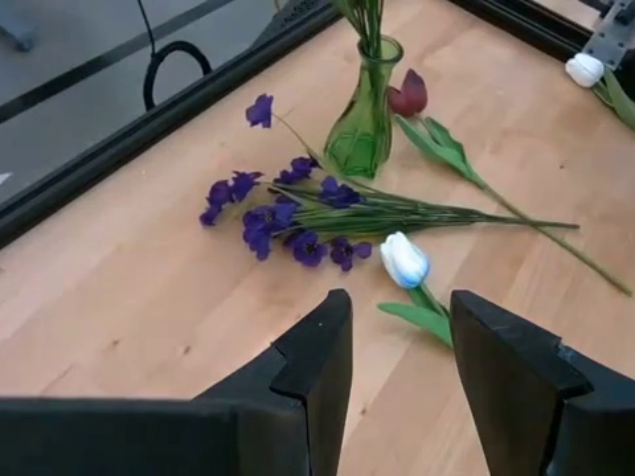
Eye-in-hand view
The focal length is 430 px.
Query: Tell me the distance between pixel (483, 76) and pixel (439, 415). Use inches.
Result: 16.5
Query: Let me know the depth of pixel (126, 351). Use inches.
Result: 12.8
Query: Depth reading at pixel (293, 29) in inches?
Result: 20.3
Query: distance camera pixel (475, 344)
Use inches.
Result: 3.3
Query: Which one is more in the foreground, pixel (439, 415) or pixel (543, 93)?
Result: pixel (439, 415)
Query: How far does pixel (162, 85) lie from the point of view of this shot in inches?
Result: 61.2
Query: Give me the depth of pixel (483, 76). Use inches.
Result: 20.8
